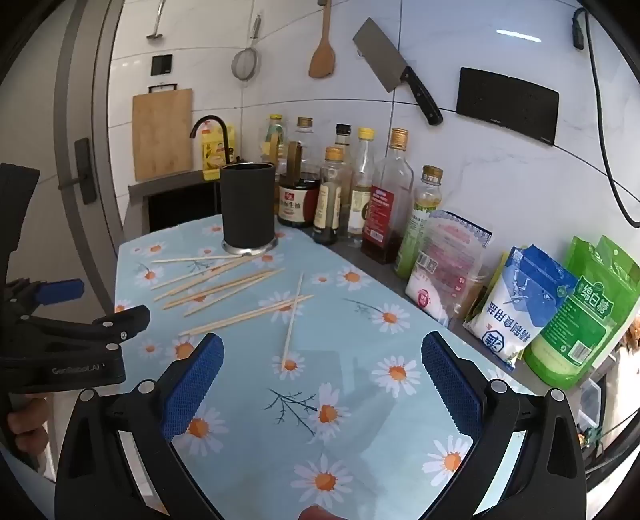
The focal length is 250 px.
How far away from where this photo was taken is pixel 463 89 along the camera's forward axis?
0.877 ft

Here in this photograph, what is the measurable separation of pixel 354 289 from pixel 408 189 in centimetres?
20.0

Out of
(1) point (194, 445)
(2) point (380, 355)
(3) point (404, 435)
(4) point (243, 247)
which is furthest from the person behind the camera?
(4) point (243, 247)

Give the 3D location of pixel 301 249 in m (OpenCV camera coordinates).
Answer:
(-0.036, -0.033, 0.493)

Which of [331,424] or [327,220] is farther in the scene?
[327,220]

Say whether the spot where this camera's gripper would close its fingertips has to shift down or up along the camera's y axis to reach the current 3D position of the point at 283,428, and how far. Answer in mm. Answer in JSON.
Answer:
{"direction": "down", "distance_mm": 123}

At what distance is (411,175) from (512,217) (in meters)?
0.19

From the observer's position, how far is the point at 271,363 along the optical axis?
269mm

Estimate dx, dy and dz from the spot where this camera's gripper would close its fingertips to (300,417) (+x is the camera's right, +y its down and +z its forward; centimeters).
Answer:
(-2.0, 11.7, 8.7)

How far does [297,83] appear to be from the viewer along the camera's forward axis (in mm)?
573

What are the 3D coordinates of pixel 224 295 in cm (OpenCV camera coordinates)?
(-14.7, 4.5, 36.0)

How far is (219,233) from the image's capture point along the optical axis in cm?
53.1

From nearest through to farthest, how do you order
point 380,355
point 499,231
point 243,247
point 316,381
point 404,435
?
point 404,435 < point 316,381 < point 380,355 < point 499,231 < point 243,247

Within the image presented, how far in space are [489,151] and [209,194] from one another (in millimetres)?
978

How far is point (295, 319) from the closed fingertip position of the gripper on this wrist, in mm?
210

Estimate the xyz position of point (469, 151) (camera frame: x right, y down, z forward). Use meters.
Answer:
(0.244, -0.187, 0.315)

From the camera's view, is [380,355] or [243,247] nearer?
[380,355]

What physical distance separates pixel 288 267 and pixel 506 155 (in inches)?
16.53

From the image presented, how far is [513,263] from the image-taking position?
0.26 m

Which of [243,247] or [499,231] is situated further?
[243,247]

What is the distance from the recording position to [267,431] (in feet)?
0.65

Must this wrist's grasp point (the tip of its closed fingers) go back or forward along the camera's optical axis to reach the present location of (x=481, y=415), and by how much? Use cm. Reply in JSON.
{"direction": "back", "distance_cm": 7.5}

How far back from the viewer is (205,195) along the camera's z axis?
3.015ft

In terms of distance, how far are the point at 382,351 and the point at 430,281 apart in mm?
133

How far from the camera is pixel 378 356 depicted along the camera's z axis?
0.952ft

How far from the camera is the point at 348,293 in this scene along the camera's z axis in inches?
15.35

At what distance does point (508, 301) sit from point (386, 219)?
0.831 ft
